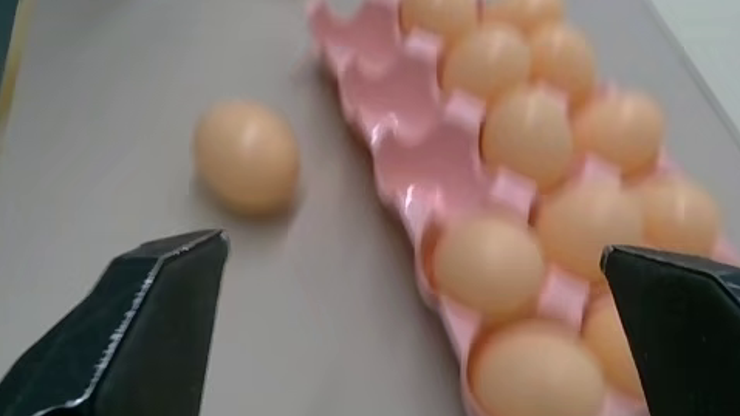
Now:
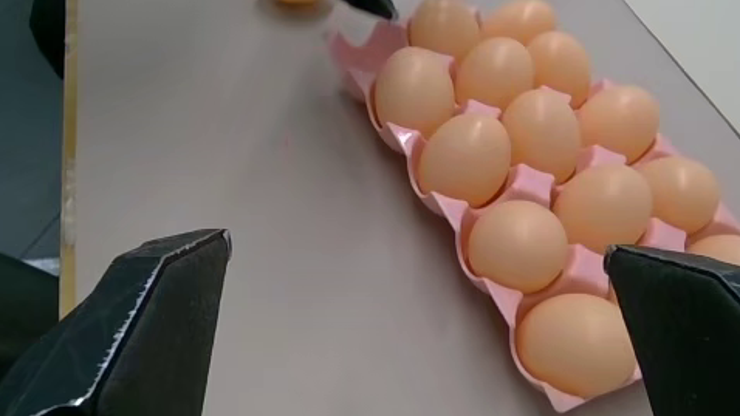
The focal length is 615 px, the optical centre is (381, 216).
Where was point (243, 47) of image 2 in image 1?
[218, 8]
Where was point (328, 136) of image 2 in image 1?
[297, 116]
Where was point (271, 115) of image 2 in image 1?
[237, 86]
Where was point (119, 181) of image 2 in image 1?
[56, 146]
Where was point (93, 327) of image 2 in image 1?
on the gripper
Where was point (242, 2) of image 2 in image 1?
out of view
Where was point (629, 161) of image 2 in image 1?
[625, 174]
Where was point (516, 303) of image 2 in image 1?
[474, 329]
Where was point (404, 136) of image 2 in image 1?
[375, 129]
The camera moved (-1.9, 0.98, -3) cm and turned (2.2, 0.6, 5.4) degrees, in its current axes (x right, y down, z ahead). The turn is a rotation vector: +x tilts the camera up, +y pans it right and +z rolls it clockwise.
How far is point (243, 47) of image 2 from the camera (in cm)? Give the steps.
In image 1: (218, 8)
Lens distortion: small
With the camera's turn undone = (218, 8) rotated by (-2.2, -0.6, -5.4) degrees = (195, 50)
Shift in x = 195 − 243 = -48 px
Pixels from centre = 195 − 381 = -186 px
Depth = (focal length × move right − pixels from centre × move ahead) / shift = (615 × (-1.9) − (-186) × (-3)) / (-48) = (-1168.5 − 558) / (-48) = -1726.5 / (-48) = 36.0 cm
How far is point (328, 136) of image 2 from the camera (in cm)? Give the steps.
In image 1: (297, 116)
Lens distortion: small
With the camera's turn undone = (297, 116) rotated by (-2.2, -0.6, -5.4) degrees = (283, 149)
Shift in x = 283 − 328 = -45 px
Pixels from centre = 283 − 381 = -98 px
Depth = (focal length × move right − pixels from centre × move ahead) / shift = (615 × (-1.9) − (-98) × (-3)) / (-45) = (-1168.5 − 294) / (-45) = -1462.5 / (-45) = 32.5 cm
